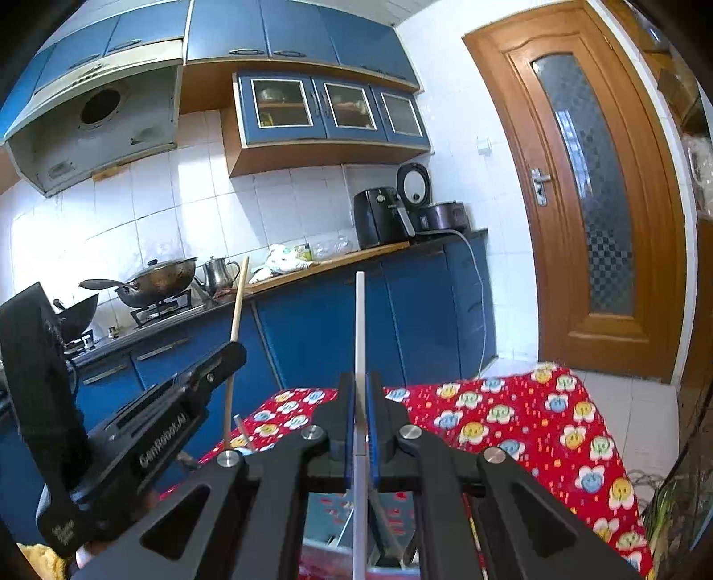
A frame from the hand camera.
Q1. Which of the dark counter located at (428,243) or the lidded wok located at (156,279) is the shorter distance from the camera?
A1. The lidded wok.

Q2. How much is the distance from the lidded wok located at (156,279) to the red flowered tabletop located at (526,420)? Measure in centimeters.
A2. 93.3 cm.

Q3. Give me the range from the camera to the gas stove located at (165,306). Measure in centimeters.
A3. 75.6 cm.

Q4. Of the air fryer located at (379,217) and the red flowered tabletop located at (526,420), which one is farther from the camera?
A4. The air fryer.

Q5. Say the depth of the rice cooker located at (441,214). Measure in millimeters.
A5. 1282 mm.

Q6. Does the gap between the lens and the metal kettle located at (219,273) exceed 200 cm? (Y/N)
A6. N.

